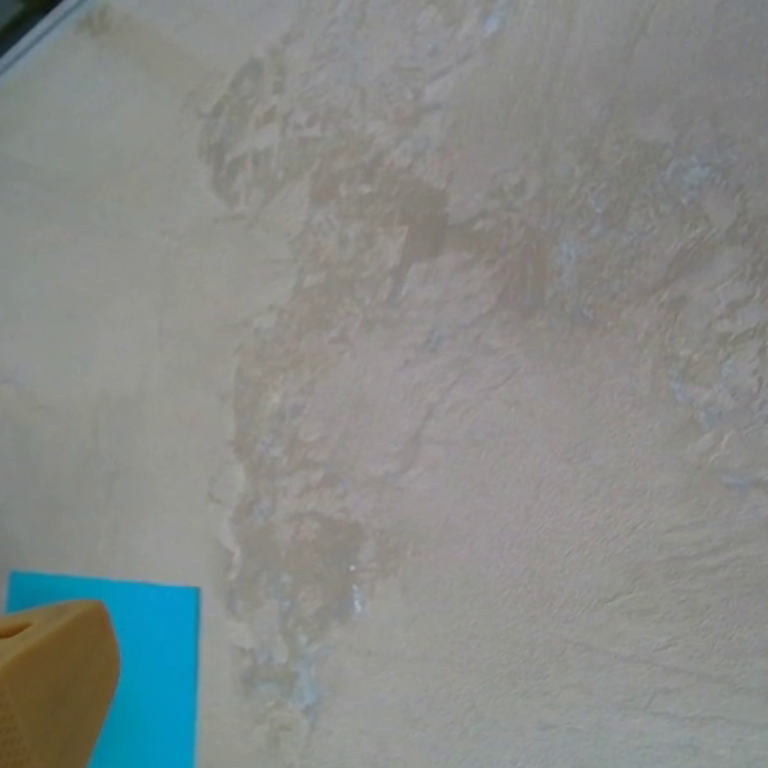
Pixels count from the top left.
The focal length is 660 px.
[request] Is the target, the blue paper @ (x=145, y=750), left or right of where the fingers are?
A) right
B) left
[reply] B) left
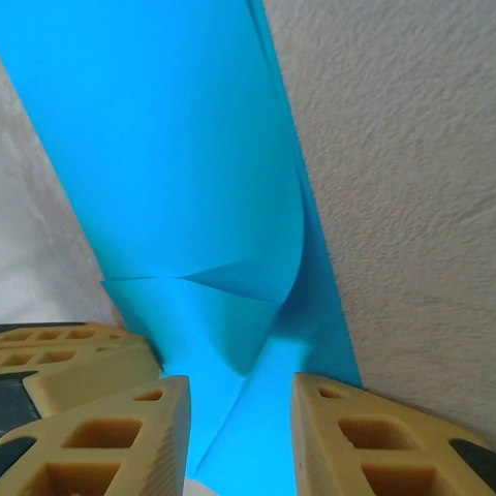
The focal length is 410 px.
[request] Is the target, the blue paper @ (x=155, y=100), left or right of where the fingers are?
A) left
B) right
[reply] A) left
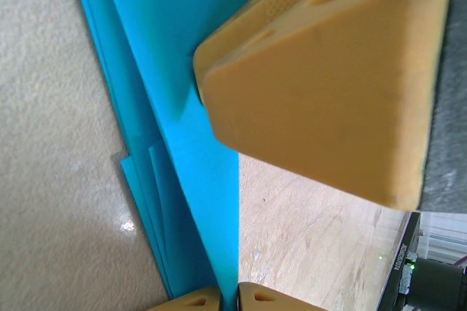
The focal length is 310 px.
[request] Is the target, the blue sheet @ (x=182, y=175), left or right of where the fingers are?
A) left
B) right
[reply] A) left
